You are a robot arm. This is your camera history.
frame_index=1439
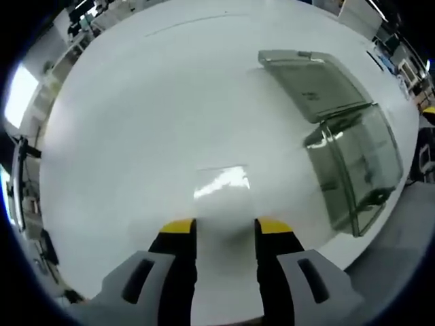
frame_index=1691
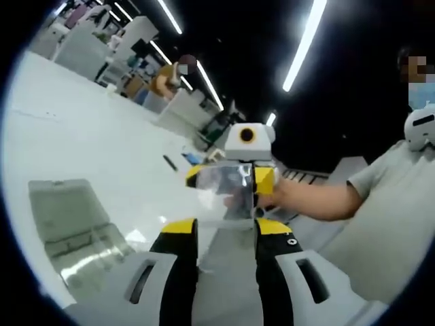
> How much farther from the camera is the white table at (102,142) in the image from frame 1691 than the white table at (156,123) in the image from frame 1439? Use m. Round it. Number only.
0.22
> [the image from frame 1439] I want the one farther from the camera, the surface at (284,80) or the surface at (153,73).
surface at (153,73)
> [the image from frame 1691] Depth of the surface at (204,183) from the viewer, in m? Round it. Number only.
0.12
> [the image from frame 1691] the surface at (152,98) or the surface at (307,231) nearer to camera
surface at (152,98)
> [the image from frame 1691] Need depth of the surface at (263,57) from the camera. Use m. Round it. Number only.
2.68
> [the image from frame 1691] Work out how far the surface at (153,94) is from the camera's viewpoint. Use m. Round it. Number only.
1.27
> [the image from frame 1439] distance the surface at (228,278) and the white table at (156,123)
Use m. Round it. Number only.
0.19
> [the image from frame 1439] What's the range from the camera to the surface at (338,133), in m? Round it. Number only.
0.14
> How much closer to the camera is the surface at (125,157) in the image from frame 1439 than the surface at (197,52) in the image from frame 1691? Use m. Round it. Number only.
3.75
